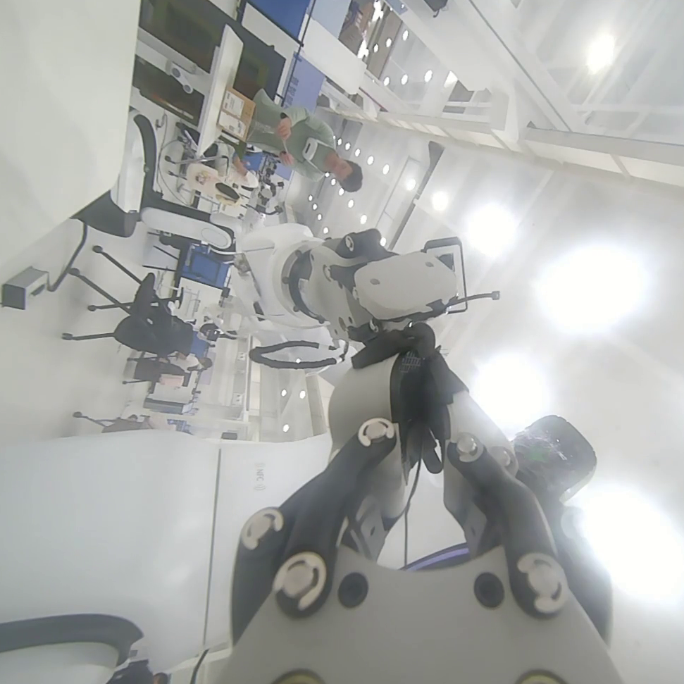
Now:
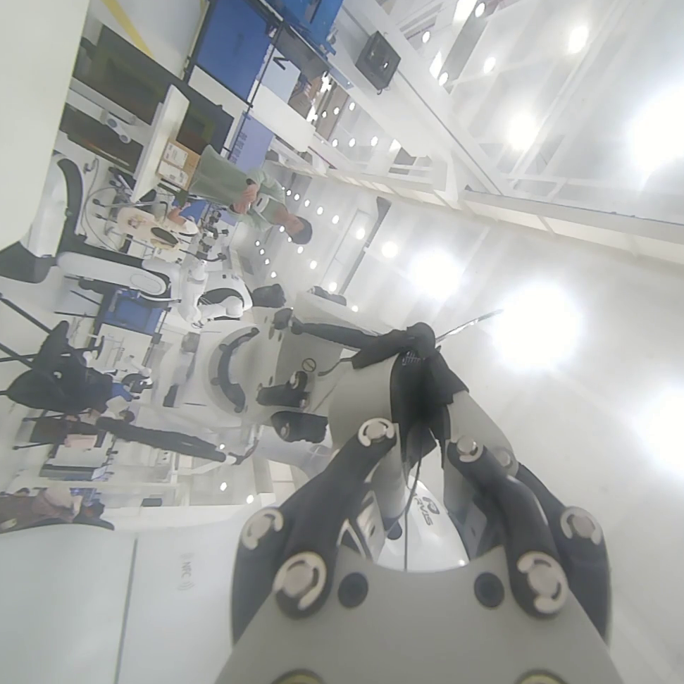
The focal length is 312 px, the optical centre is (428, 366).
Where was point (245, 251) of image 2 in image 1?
[299, 207]
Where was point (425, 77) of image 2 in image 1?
out of view
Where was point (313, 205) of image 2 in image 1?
[363, 154]
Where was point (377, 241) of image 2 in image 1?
[428, 192]
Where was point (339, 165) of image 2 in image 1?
[390, 107]
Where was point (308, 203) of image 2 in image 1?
[358, 153]
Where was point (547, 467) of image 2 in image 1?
[593, 434]
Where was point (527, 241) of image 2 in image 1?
[595, 188]
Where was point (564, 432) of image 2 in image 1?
[616, 400]
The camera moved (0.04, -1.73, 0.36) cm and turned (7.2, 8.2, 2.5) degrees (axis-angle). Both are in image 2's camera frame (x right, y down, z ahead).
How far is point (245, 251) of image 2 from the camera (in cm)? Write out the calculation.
Match in image 1: (299, 207)
Lens distortion: small
Without the rotation = (299, 207) rotated by (-7.2, -8.2, -2.5) degrees = (246, 251)
Disparity in x = 246 − 245 = 1 px, too small to triangulate
Depth by eye ≈ 709.3 cm
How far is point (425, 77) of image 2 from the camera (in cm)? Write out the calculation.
Match in image 1: out of view, so can't triangulate
Depth by eye ≈ 276.6 cm
